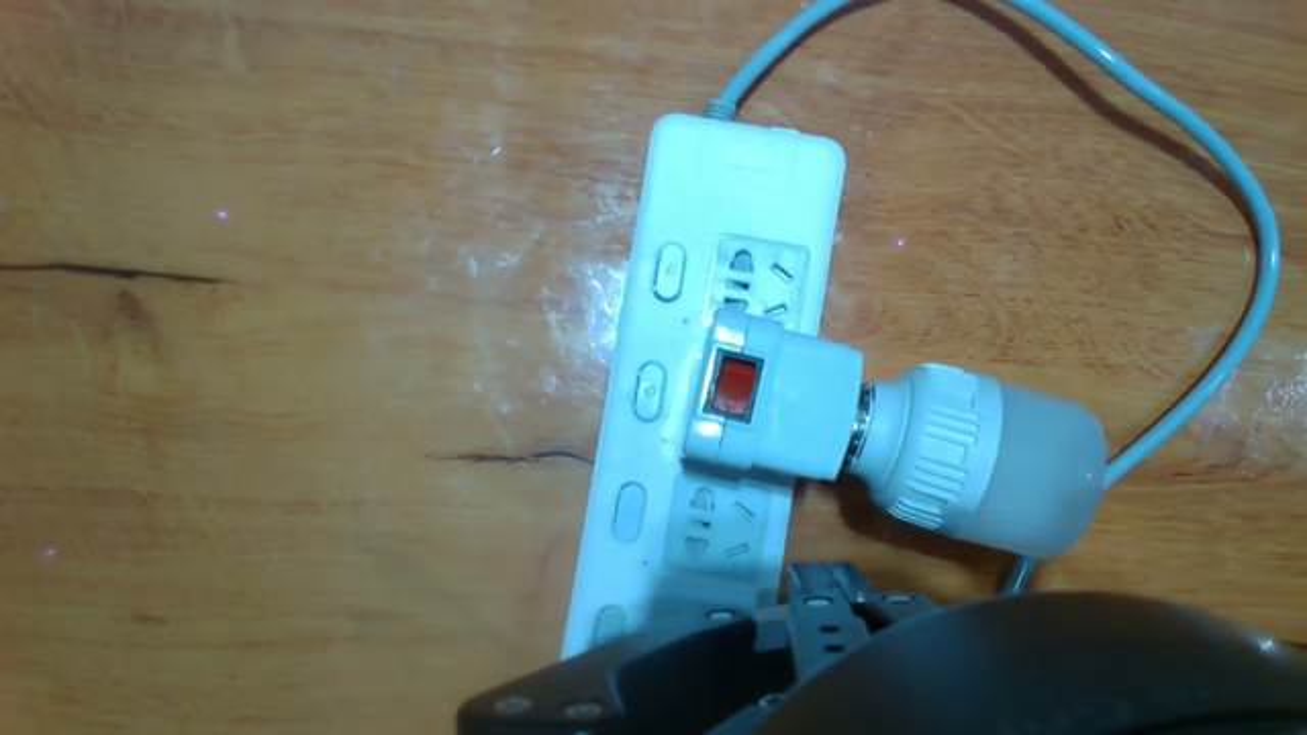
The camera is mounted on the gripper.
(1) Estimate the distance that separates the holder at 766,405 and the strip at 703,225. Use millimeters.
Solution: Approximately 91 millimeters.
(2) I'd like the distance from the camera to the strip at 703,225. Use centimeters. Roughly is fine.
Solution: Approximately 32 centimeters.
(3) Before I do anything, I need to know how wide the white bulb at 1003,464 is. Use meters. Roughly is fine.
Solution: Approximately 0.05 meters.
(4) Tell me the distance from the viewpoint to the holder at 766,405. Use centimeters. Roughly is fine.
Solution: Approximately 26 centimeters.
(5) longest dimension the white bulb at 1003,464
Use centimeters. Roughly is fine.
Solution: Approximately 7 centimeters.
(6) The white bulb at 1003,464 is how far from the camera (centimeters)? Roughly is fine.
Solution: Approximately 25 centimeters.
